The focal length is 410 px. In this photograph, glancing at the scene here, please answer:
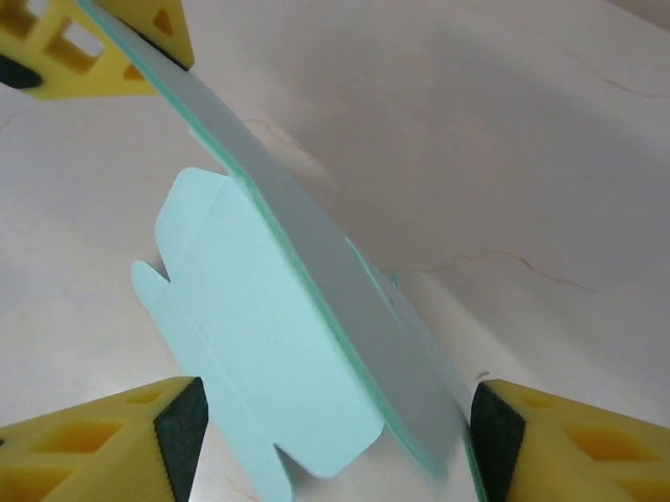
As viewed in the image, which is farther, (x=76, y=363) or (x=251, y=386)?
(x=76, y=363)

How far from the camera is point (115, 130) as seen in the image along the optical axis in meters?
0.40

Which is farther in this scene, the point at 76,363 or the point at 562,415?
the point at 76,363

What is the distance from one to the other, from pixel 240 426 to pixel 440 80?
0.32 m

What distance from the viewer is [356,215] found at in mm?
325

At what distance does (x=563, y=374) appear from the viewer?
10.36 inches

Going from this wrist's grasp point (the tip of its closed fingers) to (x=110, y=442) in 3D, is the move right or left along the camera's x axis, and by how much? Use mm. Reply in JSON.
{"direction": "left", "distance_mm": 36}

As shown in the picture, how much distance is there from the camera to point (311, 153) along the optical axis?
35.2cm

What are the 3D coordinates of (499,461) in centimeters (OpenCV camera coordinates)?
(3.3, 4.1, 7.9)

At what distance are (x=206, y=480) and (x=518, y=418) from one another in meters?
0.27

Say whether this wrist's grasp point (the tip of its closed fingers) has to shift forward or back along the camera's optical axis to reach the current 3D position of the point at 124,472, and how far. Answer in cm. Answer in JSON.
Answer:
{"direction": "back", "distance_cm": 3.3}

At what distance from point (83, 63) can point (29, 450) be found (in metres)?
0.09

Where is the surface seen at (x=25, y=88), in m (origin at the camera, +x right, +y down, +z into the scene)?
(-0.074, -0.039, 0.098)

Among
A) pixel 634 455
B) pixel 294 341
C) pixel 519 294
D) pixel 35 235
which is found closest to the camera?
pixel 634 455

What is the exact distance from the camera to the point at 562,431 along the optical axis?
6.8 cm

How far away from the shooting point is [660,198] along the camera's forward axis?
0.29 meters

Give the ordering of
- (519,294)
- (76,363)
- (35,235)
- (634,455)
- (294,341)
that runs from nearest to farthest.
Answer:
1. (634,455)
2. (294,341)
3. (519,294)
4. (76,363)
5. (35,235)

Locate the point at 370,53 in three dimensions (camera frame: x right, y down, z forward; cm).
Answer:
(3.4, -18.2, 37.7)

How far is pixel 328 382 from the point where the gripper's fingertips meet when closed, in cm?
15.0

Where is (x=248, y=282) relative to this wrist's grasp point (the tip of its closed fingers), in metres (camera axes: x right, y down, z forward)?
(-0.057, -0.013, 0.178)

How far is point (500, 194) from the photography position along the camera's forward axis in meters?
0.31

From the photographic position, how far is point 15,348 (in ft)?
1.11

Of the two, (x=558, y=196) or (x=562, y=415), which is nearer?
(x=562, y=415)

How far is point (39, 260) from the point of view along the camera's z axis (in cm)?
36.5

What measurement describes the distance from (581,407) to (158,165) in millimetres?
381

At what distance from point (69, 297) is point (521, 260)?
0.36 metres

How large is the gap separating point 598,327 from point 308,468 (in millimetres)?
207
